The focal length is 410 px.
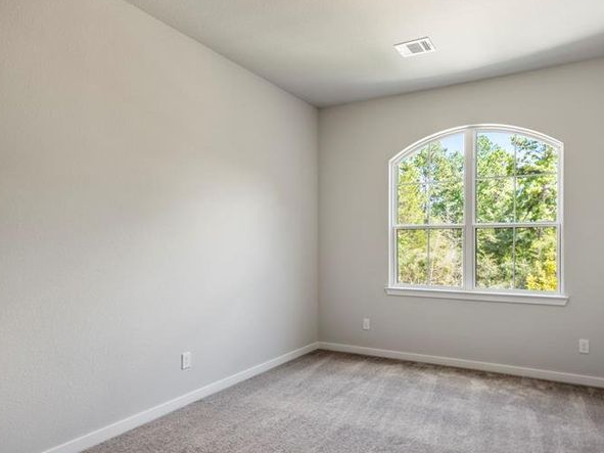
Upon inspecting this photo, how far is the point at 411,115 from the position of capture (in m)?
4.47

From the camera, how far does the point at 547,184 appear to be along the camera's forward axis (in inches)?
146

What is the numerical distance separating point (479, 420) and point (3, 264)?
10.3 ft

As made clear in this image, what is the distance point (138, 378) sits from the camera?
3035mm

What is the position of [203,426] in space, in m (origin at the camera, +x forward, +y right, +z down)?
(2.93, -0.67, 1.41)

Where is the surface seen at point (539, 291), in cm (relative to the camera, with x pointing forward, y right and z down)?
(367, 228, 63)

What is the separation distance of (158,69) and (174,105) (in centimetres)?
27

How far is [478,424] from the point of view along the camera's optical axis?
273cm

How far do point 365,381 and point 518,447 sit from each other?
5.11ft

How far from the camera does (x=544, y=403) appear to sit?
301cm

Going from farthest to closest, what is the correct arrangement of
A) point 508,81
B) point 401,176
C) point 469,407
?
point 401,176 > point 508,81 > point 469,407

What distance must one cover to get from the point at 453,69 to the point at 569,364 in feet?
9.68

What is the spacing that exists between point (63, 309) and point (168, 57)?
6.34ft

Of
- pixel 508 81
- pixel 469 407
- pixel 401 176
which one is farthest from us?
pixel 401 176

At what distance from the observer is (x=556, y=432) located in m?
2.54

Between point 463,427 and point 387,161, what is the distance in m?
2.87

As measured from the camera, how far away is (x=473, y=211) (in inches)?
161

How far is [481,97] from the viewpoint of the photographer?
13.2 ft

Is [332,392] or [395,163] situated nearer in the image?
[332,392]

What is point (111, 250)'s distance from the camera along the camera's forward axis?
2917 millimetres

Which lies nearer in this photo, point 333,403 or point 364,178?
point 333,403

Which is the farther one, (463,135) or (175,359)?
(463,135)

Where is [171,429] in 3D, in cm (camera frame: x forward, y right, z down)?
(291, -88, 140)
